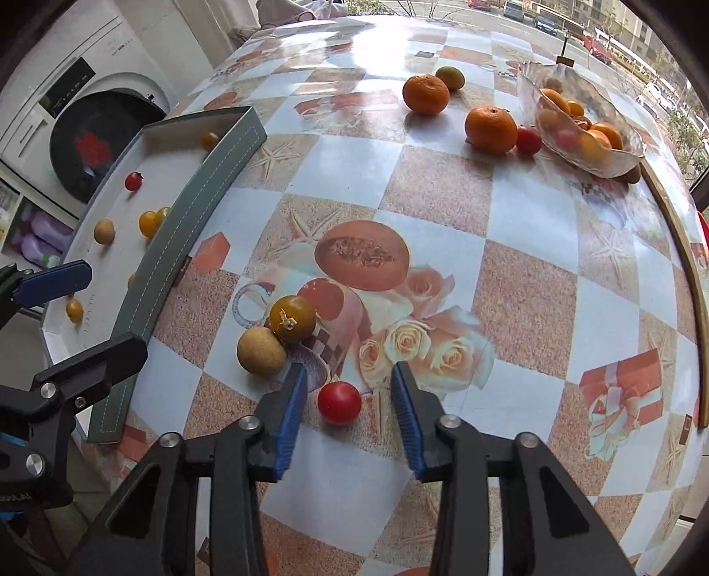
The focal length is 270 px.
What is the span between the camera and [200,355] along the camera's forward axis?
0.491 ft

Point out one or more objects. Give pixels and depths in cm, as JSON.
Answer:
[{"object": "red cherry tomato", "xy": [339, 402], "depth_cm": 11.3}, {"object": "yellow-brown tomato", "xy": [293, 318], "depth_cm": 12.6}, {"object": "tan round fruit", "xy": [260, 351], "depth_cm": 12.4}, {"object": "grey tray", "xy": [177, 248], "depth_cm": 16.2}]

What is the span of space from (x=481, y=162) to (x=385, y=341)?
139mm

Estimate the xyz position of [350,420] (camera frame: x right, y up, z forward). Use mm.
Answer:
(1, -53, 114)

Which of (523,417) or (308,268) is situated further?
(308,268)

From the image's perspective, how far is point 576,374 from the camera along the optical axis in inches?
4.19

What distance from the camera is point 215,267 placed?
166mm

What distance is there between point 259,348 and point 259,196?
11.3cm

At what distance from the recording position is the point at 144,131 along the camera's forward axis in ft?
0.727

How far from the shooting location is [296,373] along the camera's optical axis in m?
0.111

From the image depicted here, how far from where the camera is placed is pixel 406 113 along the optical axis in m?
0.180

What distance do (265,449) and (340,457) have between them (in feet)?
0.207

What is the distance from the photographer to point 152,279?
0.148m

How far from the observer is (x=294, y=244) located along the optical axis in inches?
6.24

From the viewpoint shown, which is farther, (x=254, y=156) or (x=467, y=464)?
(x=254, y=156)

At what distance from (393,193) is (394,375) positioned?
0.109 meters

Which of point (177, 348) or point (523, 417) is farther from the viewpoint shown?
point (177, 348)

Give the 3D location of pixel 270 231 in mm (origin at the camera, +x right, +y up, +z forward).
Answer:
(-49, 46, 165)
